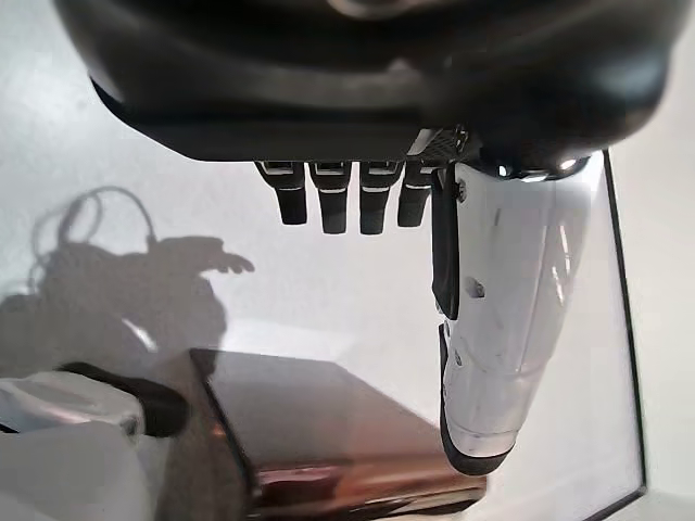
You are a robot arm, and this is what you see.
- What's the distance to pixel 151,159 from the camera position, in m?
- 0.483 metres or so.
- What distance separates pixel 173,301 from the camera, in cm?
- The depth is 48.5 centimetres.
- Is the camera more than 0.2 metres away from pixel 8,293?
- Yes.
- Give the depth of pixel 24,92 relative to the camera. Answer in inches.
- The depth is 16.8 inches.
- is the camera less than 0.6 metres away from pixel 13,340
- Yes.
